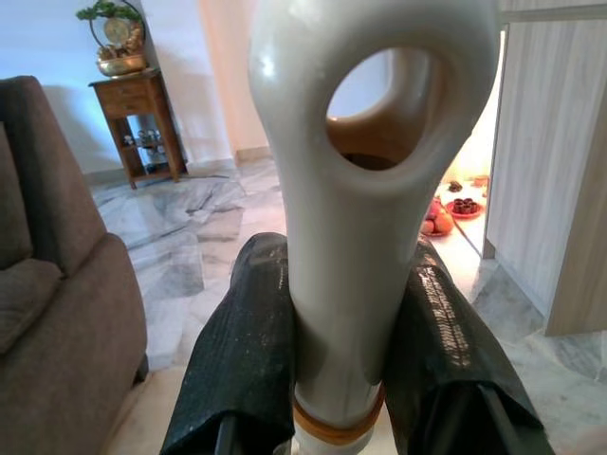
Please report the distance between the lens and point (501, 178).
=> about 1.183 metres
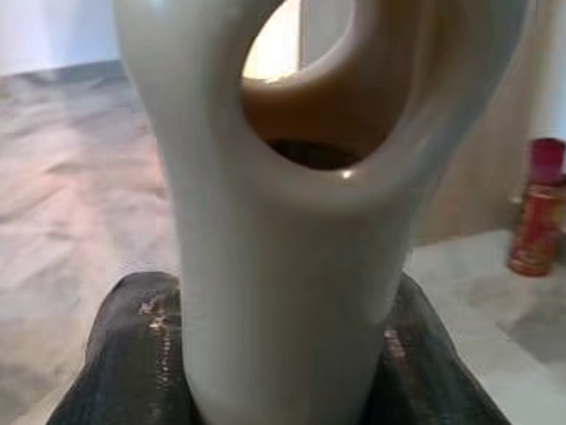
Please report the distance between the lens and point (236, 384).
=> about 0.062 metres
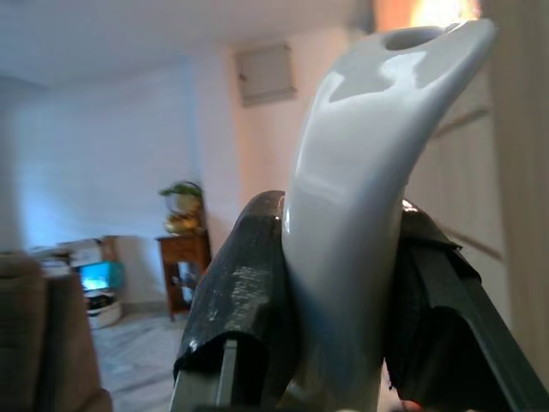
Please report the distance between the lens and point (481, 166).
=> about 0.886 metres
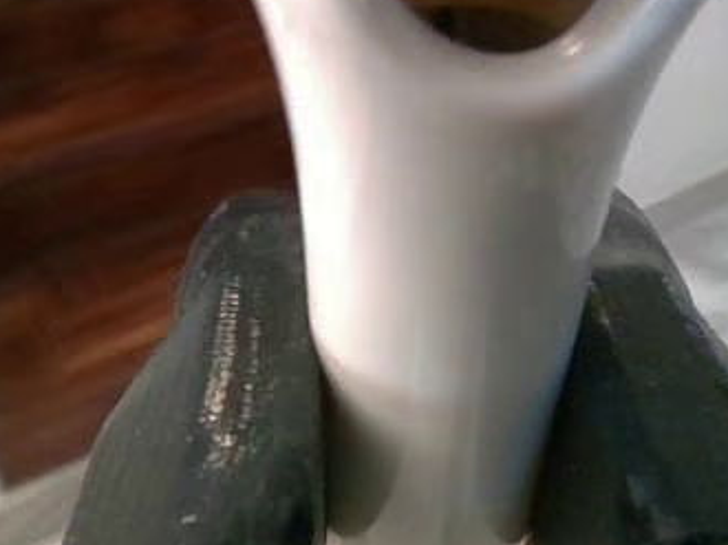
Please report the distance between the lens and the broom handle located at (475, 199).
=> about 0.056 metres
